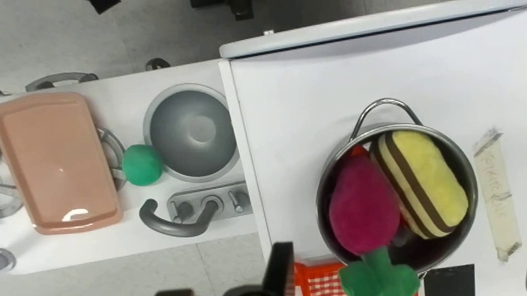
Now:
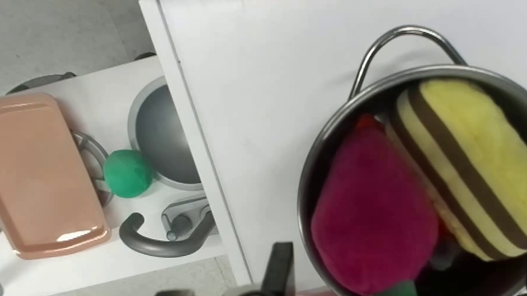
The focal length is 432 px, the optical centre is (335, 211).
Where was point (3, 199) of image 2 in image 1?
[27, 180]
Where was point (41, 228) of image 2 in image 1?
[59, 208]
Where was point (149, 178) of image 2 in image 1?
[160, 170]
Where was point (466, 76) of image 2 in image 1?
[419, 130]
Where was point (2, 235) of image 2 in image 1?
[22, 212]
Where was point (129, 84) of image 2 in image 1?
[147, 89]
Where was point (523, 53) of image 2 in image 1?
[457, 112]
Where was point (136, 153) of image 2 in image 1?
[150, 148]
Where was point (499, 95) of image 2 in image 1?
[438, 142]
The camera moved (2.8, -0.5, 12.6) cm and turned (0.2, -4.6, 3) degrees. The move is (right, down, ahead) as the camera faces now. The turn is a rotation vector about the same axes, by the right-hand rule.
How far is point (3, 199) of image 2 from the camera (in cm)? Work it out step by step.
In image 1: (27, 180)
Lens distortion: small
Corrected for the turn = (27, 180) rotated by (-0.2, 4.6, -3) degrees = (76, 198)
Parallax in x = 76 − 3 = 73 px
Pixels from centre = 76 − 335 = -259 px
Depth = (focal length × move right − pixels from centre × move ahead) / parallax = (432 × 2.8 − (-259) × 12.6) / 73 = (1209.6 − (-3263.4)) / 73 = 4473 / 73 = 61.3 cm
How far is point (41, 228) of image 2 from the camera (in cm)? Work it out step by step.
In image 1: (59, 208)
Lens distortion: small
Corrected for the turn = (59, 208) rotated by (-0.2, 4.6, -3) degrees = (106, 223)
Parallax in x = 106 − 41 = 65 px
Pixels from centre = 106 − 335 = -229 px
Depth = (focal length × move right − pixels from centre × move ahead) / parallax = (432 × 2.8 − (-229) × 12.6) / 65 = (1209.6 − (-2885.4)) / 65 = 4095 / 65 = 63.0 cm
